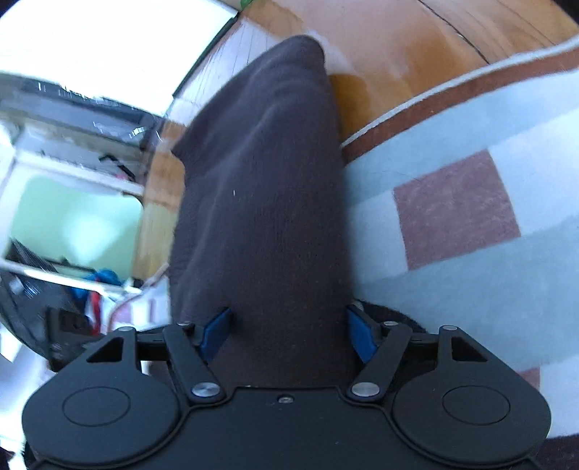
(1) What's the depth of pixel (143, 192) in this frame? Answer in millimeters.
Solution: 1095 millimeters
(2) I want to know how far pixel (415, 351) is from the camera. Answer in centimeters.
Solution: 8.2 centimeters
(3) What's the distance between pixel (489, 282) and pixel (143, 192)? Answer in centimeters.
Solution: 127.9 centimeters
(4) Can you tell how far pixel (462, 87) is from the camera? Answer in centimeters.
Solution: 12.9 centimeters
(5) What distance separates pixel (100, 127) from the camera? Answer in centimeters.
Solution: 189.8 centimeters
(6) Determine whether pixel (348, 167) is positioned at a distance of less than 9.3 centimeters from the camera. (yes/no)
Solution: no
